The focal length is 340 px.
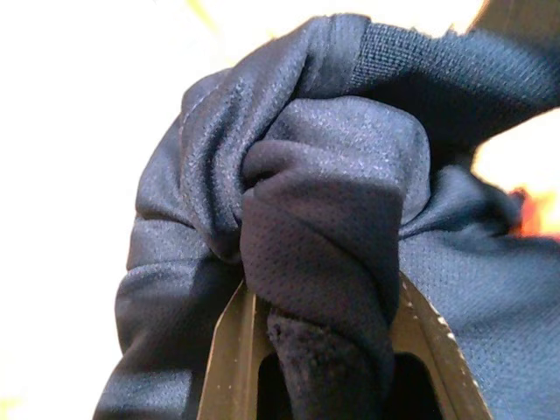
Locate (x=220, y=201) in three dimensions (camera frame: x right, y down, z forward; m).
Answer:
(-0.015, -0.003, 0.089)

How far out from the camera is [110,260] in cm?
18.4

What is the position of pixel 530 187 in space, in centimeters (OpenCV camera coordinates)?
(19.9, -2.1, 26.6)

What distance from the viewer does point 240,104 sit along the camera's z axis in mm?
90

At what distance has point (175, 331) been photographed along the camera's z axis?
0.284ft

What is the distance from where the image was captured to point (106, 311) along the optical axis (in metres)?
0.177

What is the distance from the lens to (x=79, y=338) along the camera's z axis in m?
0.166

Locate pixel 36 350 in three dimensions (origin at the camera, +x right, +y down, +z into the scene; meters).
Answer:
(-0.106, 0.060, 0.149)

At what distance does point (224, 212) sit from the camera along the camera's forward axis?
89 mm

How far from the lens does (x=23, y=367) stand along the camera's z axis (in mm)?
141

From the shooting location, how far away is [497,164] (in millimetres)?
270

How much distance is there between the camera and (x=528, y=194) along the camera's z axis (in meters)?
0.261
